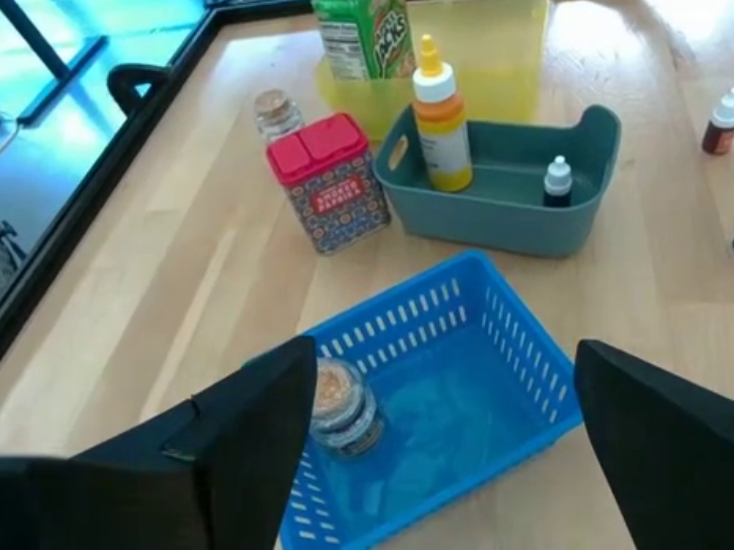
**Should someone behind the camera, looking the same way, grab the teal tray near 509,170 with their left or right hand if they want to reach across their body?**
left

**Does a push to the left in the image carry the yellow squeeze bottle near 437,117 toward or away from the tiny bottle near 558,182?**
away from

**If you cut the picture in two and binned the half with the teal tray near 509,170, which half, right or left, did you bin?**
right

